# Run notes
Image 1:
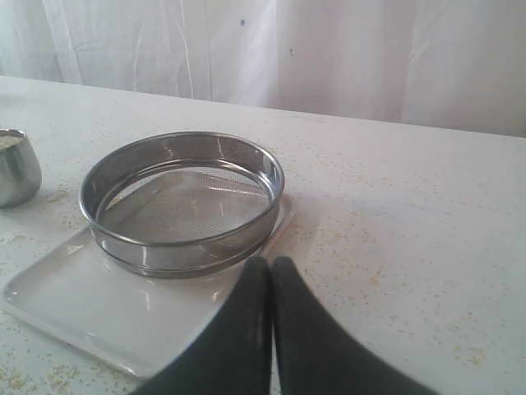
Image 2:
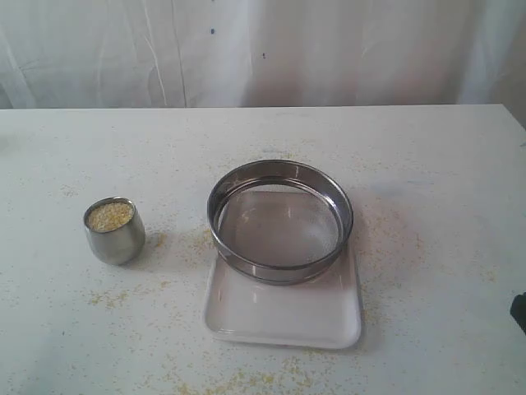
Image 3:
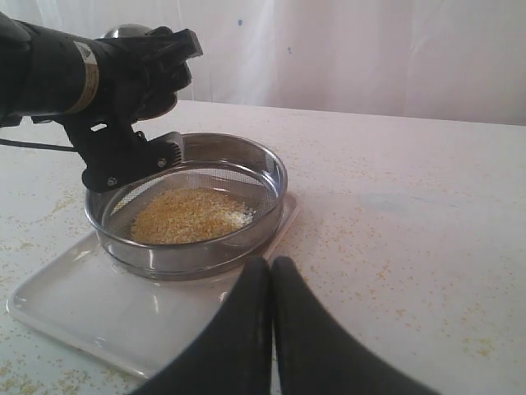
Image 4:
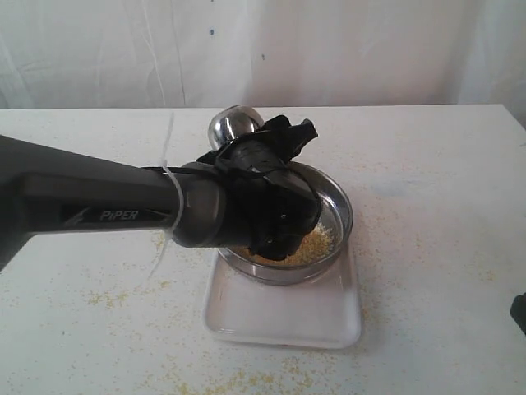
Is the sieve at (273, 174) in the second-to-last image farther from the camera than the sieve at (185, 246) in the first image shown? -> yes
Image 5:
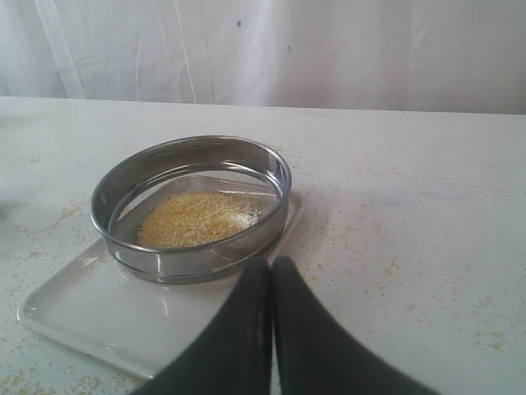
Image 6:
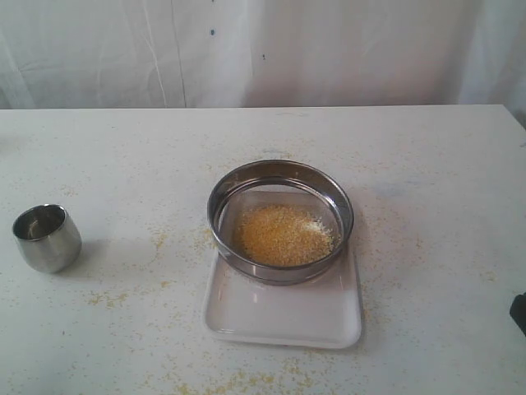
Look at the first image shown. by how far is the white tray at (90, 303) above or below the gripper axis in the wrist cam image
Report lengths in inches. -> down by 5.7
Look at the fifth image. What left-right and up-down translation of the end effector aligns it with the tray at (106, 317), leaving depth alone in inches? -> left by 5.2; down by 6.2
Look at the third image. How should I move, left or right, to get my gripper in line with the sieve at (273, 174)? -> right
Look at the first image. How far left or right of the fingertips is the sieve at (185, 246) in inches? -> left by 2.5
